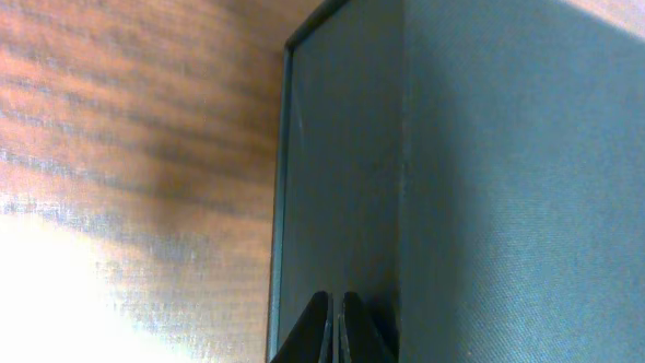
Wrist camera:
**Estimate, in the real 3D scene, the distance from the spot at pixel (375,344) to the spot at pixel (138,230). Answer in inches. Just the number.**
4

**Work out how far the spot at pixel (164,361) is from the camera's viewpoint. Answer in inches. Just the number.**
5

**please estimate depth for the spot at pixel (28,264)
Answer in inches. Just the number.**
5

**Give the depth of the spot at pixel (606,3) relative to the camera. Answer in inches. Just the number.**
10

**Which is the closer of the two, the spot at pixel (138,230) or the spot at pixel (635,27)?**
spot at pixel (138,230)

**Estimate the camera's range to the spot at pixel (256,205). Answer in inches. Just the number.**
6

